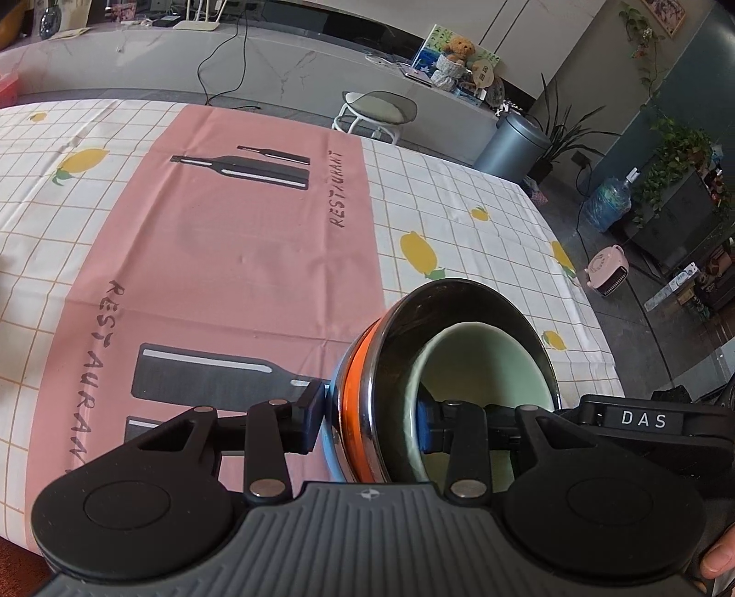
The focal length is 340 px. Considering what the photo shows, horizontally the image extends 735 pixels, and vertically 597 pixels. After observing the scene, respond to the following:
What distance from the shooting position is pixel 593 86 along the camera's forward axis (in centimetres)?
139.6

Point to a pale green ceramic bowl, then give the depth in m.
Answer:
(483,368), 0.168 m

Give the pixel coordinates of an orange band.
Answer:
(356, 404)

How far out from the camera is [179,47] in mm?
957

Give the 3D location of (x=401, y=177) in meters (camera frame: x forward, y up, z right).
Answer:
(0.486, 0.193, 0.050)

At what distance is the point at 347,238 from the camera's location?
1.189ft

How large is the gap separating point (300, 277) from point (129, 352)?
165mm

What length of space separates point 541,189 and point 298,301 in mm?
2077

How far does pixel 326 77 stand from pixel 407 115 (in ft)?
1.289

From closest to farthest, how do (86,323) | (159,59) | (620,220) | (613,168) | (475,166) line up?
(86,323) < (159,59) < (475,166) < (613,168) < (620,220)

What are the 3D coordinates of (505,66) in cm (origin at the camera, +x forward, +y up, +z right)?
(136.5, 126.1, 71.6)

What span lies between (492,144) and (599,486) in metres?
1.695

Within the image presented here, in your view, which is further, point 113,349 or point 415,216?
point 415,216

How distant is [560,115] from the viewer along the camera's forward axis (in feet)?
5.076

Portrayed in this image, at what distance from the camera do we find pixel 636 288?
6.040 ft

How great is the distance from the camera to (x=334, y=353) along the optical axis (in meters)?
0.279

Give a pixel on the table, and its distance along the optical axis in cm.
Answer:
[230,230], 30.9 cm

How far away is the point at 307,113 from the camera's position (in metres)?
1.332

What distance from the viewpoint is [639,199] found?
6.298 feet

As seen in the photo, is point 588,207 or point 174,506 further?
point 588,207
